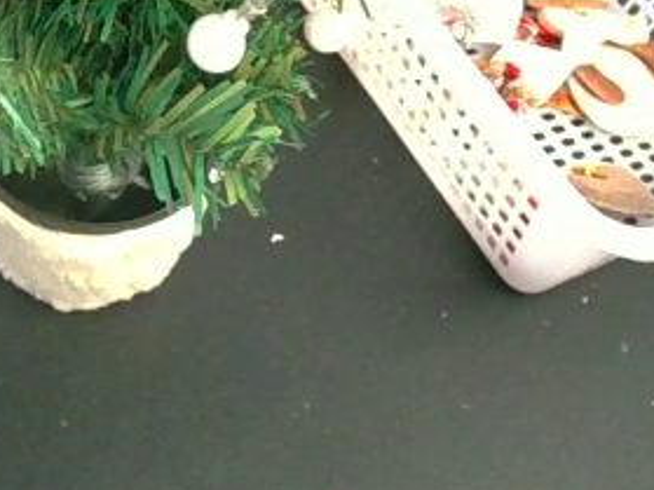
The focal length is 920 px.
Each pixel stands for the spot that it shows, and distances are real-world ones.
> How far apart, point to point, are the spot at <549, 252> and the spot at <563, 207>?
5.0 centimetres.
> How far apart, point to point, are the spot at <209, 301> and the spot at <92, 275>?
6.3 centimetres.
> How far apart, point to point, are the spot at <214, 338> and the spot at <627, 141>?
27.7 centimetres.
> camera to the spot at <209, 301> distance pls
40.7 centimetres.
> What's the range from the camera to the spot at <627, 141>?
53.1 centimetres.
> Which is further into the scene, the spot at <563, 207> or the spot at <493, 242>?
The spot at <493, 242>.
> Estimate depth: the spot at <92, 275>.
35.9 centimetres.
